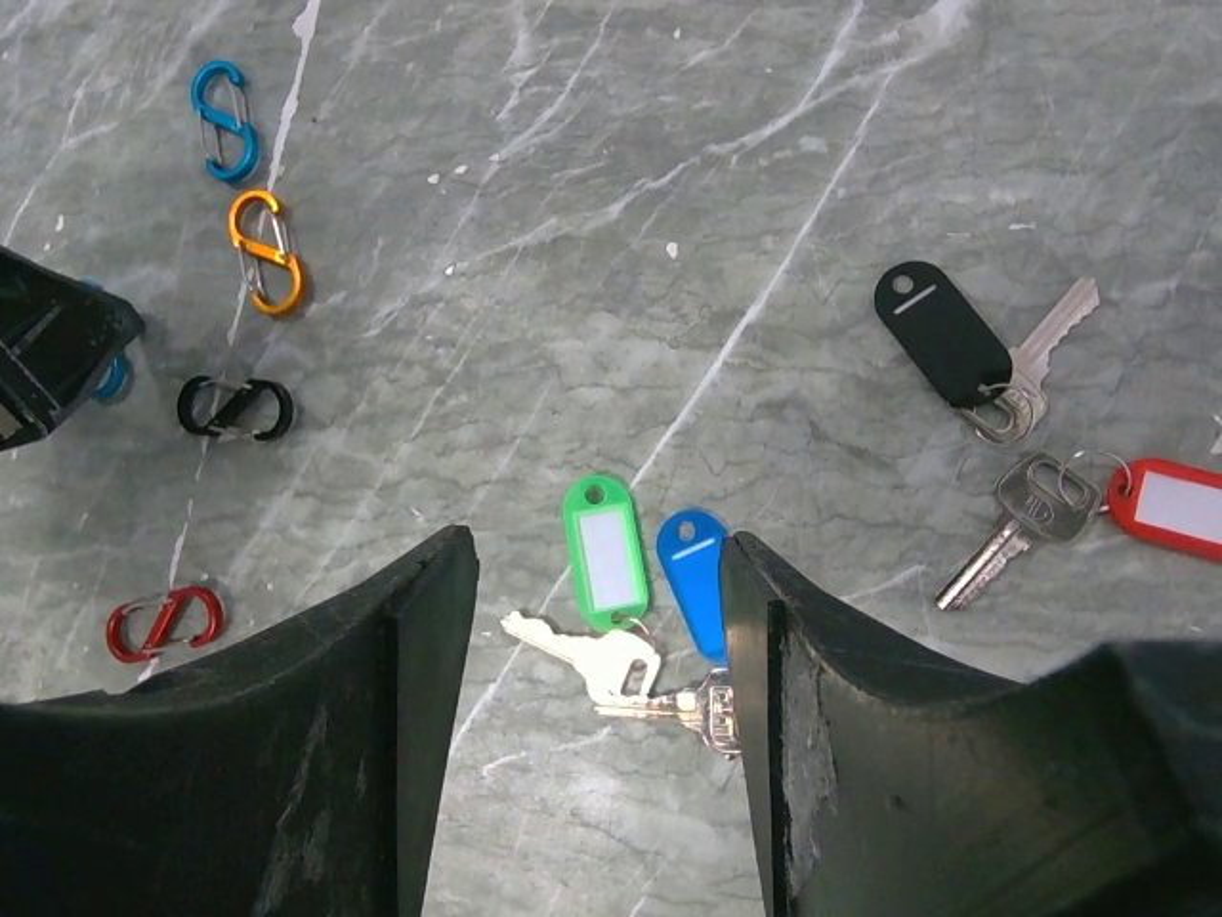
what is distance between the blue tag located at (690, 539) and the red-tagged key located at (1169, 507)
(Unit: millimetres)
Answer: 129 millimetres
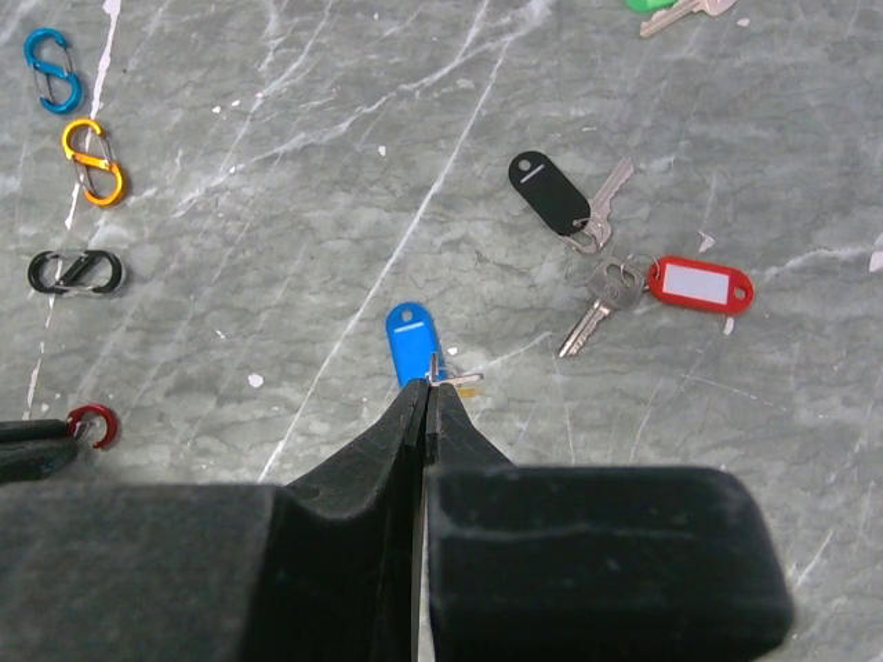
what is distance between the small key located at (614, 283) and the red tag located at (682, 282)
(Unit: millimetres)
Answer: 30 millimetres
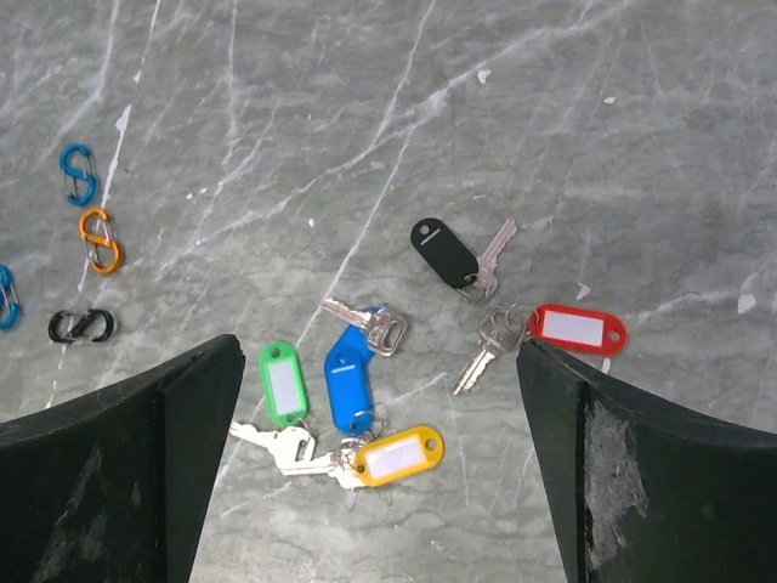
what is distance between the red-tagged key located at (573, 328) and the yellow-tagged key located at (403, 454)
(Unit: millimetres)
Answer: 111 millimetres
